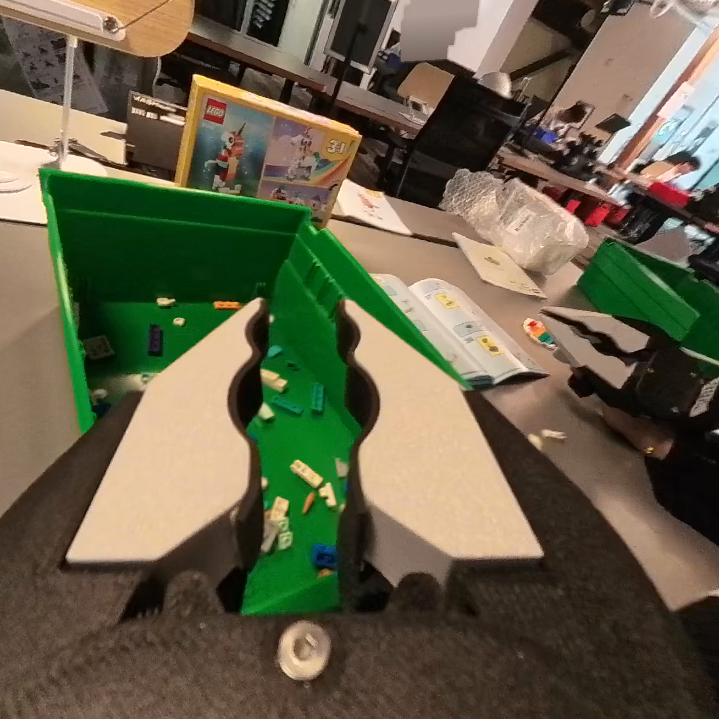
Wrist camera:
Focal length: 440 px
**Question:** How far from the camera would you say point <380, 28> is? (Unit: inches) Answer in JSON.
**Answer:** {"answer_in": 78.2}

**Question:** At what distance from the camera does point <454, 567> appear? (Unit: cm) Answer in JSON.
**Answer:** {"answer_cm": 6.6}

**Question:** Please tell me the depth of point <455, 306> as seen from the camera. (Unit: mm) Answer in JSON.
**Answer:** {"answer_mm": 574}

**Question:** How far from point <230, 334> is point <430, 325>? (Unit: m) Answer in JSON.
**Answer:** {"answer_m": 0.408}

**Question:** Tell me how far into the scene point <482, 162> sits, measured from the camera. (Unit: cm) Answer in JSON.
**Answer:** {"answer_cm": 244.5}

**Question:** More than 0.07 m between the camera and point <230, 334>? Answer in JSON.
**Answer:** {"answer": true}

